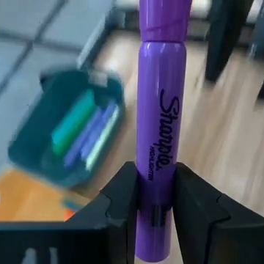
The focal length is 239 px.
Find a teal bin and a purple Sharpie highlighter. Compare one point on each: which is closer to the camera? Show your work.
Teal bin: pixel (67, 128), depth ≈ 44.3 cm
Purple Sharpie highlighter: pixel (155, 110), depth ≈ 8.1 cm
Depths: 8.1 < 44.3
Closer: purple Sharpie highlighter
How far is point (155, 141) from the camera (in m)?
0.085
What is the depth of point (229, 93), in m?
0.421
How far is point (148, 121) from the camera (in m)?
0.083
